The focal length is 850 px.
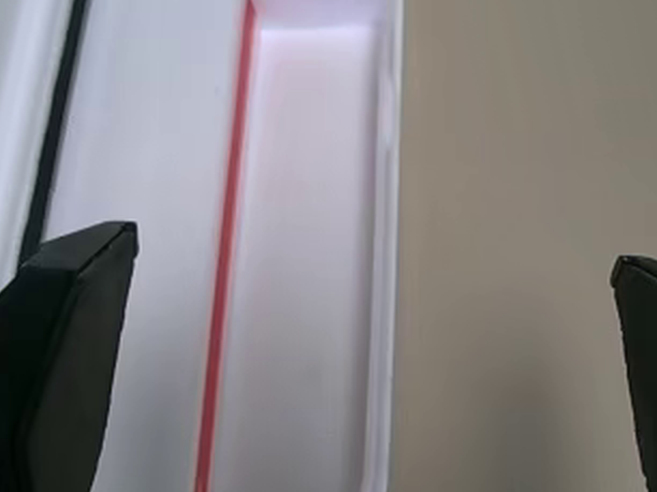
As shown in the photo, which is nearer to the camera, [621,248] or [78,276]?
[78,276]

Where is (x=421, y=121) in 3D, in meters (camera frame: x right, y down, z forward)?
(0.023, -0.031, 0.212)

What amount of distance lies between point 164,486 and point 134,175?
7.6cm

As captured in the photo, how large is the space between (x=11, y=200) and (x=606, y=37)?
15.2 cm

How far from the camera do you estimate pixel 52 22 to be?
21.5 cm

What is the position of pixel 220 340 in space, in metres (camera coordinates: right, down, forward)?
(-0.025, 0.021, 0.192)

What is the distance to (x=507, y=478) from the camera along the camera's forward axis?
17.7cm

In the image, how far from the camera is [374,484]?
0.18 meters

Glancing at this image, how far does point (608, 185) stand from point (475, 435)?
6.7cm

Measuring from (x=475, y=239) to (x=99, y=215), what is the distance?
0.09 meters

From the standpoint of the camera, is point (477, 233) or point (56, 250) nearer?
point (56, 250)

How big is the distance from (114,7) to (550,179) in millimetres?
125

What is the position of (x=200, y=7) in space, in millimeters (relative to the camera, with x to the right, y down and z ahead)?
(-35, -64, 226)

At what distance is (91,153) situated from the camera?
213 mm

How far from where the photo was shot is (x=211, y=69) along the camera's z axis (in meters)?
0.22

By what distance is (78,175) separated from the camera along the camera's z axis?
0.21 meters

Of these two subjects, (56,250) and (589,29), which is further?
(589,29)

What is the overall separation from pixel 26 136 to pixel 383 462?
0.11 m

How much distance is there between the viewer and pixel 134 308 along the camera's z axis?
19.6 cm

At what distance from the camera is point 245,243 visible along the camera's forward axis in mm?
200

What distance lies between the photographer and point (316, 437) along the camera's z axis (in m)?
0.18
